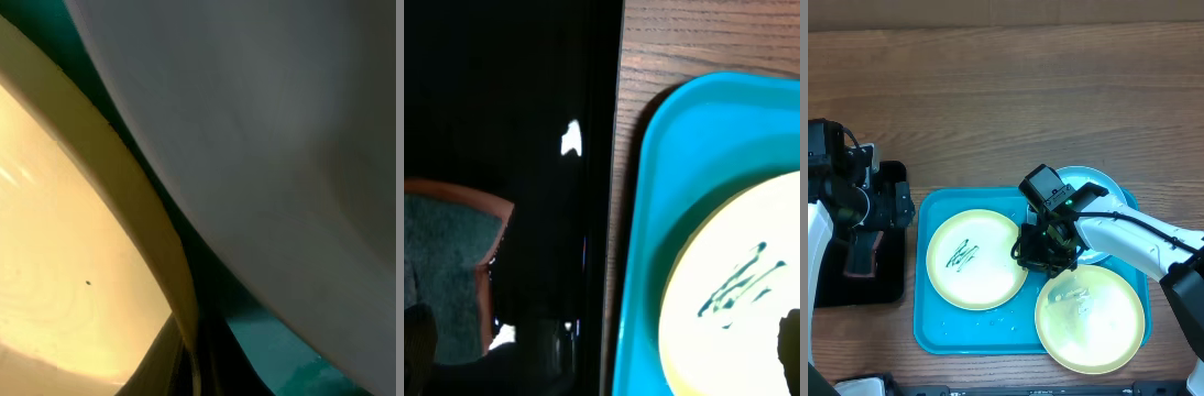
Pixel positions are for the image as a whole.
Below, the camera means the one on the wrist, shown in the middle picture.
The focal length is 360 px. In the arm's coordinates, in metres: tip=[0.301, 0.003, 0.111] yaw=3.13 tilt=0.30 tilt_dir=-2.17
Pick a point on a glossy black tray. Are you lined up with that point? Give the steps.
Glossy black tray: pixel (475, 110)
Spot straight below the gripper: (572, 215)
Offset right in the image: about -0.051 m
Offset up in the image: about 0.058 m
Image right, in the arm's axes = (cos(yaw), sin(yaw)) = (cos(3.13), sin(3.13)) = (-1.000, 0.012)
Image up, in the arm's axes = (-sin(yaw), cos(yaw)) = (-0.012, -1.000)
Move = offset right * image right + offset up * image up = -0.051 * (-1.000, 0.012) + 0.058 * (-0.012, -1.000) = (0.050, -0.059) m
Target = tip + move = (0.301, 0.003) + (0.050, -0.059) = (0.351, -0.056) m
Distance to move = sqrt(0.050^2 + (-0.059)^2) = 0.077 m
Lined up (within 0.02 m)? 0.077 >= 0.02, so no
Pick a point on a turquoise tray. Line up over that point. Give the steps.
Turquoise tray: pixel (696, 143)
Spot straight below the gripper: (572, 215)
Offset right in the image: about 0.074 m
Offset up in the image: about 0.042 m
Image right, in the arm's axes = (cos(yaw), sin(yaw)) = (cos(3.13), sin(3.13)) = (-1.000, 0.012)
Image up, in the arm's axes = (-sin(yaw), cos(yaw)) = (-0.012, -1.000)
Move = offset right * image right + offset up * image up = 0.074 * (-1.000, 0.012) + 0.042 * (-0.012, -1.000) = (-0.075, -0.041) m
Target = tip + move = (0.301, 0.003) + (-0.075, -0.041) = (0.226, -0.038) m
Distance to move = sqrt((-0.075)^2 + (-0.041)^2) = 0.085 m
Lined up to begin with (within 0.02 m)? 0.085 >= 0.02, so no
